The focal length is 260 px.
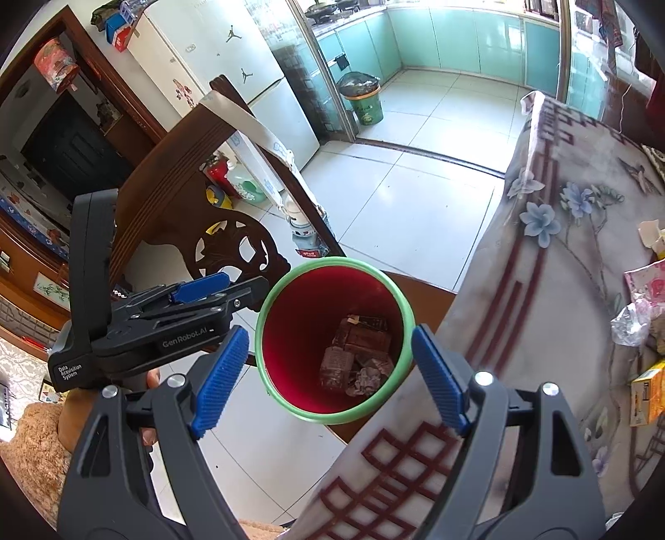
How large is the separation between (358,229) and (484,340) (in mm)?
1076

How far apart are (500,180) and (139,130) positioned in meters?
2.445

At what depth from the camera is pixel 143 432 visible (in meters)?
0.117

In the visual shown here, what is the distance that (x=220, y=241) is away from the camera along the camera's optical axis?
0.421 meters

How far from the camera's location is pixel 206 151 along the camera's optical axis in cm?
34.9

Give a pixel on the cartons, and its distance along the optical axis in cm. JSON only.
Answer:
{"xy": [358, 353], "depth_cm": 47.9}

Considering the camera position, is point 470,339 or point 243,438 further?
point 243,438

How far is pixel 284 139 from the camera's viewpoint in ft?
4.715

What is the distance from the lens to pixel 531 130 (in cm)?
29.5

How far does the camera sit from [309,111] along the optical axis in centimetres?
160.5

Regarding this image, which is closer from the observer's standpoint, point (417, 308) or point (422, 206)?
point (417, 308)

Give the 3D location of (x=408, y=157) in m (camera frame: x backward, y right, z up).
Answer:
(-1.387, 0.459, 0.615)

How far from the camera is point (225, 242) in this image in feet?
1.404

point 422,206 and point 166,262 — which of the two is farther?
point 166,262

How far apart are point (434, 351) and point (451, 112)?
1.953 m

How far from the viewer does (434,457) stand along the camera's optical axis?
16.6cm

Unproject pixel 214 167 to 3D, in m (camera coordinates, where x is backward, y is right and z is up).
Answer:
(-1.528, -0.790, 0.631)

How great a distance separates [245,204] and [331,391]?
1537mm
